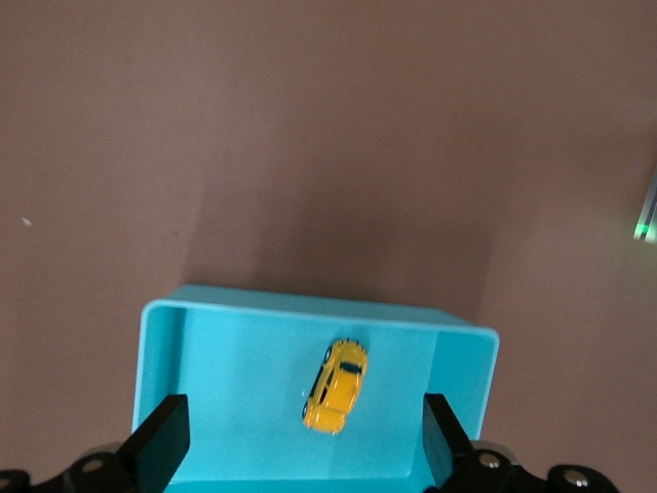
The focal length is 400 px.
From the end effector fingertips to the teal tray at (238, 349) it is 27.5 cm.
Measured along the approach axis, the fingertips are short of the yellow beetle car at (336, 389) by 23.7 cm.
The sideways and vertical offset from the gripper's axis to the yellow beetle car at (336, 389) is 1.5 cm to the right and 10.2 cm down.
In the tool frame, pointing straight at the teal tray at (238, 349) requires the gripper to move down.
